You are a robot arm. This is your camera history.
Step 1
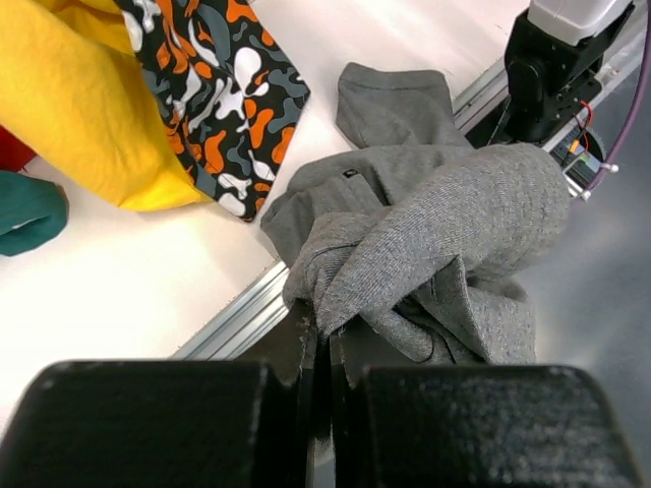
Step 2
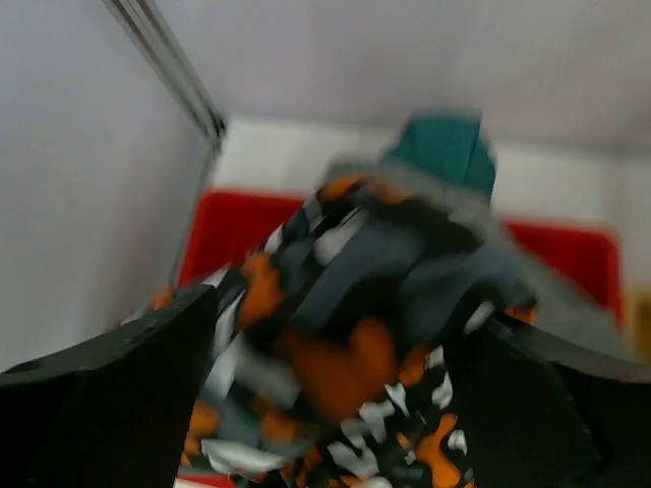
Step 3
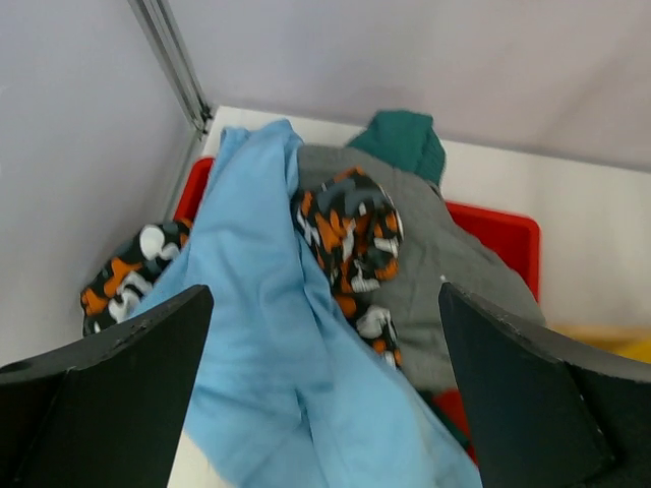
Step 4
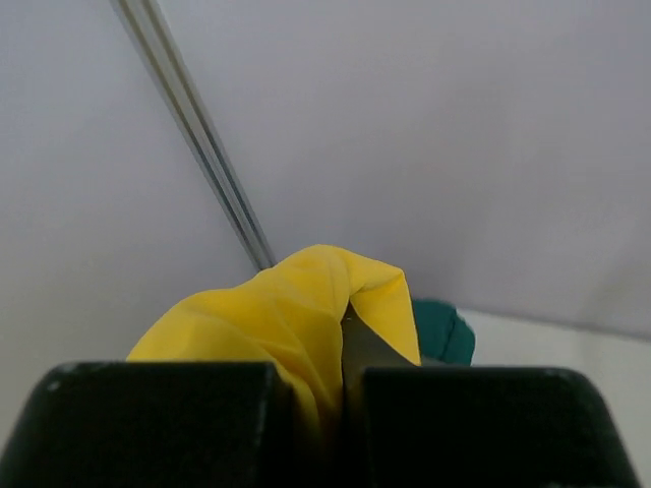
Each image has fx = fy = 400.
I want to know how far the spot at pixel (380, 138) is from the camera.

Around 17.7 in.

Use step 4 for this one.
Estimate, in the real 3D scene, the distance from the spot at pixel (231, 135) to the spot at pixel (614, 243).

Around 19.2 in.

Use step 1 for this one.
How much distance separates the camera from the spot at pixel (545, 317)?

Around 16.0 in.

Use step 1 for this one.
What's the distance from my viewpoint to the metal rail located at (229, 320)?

Around 16.2 in.

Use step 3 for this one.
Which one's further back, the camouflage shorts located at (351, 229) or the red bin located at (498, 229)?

The red bin.

